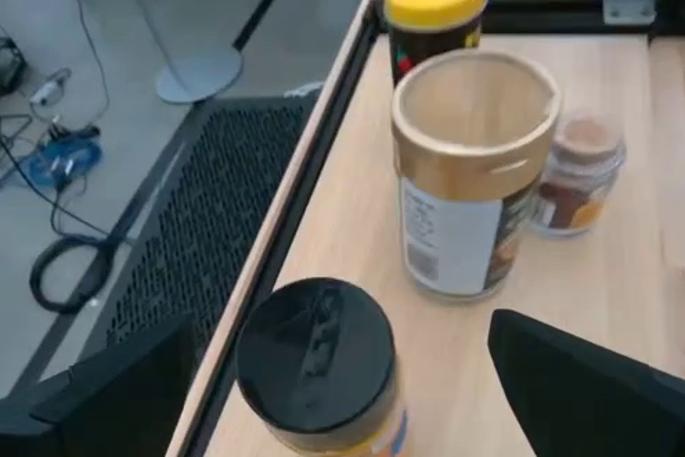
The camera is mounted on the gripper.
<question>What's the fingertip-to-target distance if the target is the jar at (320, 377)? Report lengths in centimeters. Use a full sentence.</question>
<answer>The jar at (320, 377) is located 1.5 centimeters from the end effector's fingertips.</answer>
